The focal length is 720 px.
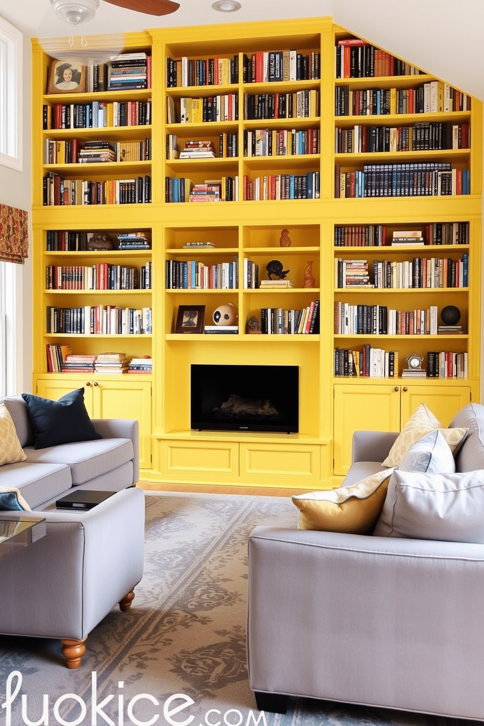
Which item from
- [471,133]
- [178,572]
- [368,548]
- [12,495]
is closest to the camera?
[368,548]

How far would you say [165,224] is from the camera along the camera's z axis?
5.80 meters

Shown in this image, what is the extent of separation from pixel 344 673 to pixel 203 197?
14.2 feet

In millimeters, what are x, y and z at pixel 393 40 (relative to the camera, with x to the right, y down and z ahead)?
(1058, -2246, 4988)

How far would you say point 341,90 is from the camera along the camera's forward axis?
217 inches

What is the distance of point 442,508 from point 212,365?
3.92 meters

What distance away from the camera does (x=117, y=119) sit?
5.88 meters

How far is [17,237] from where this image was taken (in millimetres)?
5660

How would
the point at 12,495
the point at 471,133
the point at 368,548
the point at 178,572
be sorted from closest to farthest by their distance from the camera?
the point at 368,548, the point at 12,495, the point at 178,572, the point at 471,133

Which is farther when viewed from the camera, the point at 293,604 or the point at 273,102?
the point at 273,102

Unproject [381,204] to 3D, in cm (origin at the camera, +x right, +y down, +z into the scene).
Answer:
(107, -122, 550)

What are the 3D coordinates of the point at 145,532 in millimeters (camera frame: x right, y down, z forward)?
(-588, 1034, 4371)

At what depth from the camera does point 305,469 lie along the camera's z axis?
5.62m

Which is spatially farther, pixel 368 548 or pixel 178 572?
pixel 178 572

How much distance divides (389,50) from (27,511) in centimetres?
421

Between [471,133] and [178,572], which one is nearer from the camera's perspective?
[178,572]

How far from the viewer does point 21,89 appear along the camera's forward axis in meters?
5.80

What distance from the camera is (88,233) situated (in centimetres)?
615

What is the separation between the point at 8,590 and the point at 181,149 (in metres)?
4.37

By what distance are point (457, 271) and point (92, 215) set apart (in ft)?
9.71

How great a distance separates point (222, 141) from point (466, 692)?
4650mm

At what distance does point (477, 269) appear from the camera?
17.6ft

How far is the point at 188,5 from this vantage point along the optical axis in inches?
204
